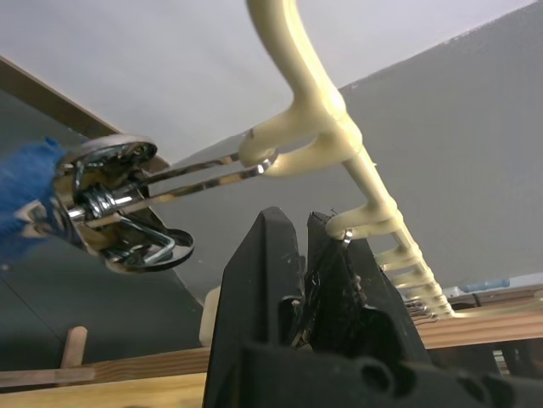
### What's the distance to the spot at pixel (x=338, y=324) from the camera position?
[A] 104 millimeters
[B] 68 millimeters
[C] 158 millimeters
[B]

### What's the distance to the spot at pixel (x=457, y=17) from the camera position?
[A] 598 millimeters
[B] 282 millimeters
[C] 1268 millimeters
[A]

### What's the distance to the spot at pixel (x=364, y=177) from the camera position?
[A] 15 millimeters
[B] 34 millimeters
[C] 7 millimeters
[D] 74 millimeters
[D]

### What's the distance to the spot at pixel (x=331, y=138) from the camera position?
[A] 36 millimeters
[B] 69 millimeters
[B]

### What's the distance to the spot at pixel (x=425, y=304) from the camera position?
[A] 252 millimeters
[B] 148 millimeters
[B]

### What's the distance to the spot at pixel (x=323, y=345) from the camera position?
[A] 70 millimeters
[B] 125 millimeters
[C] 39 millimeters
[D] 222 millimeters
[A]

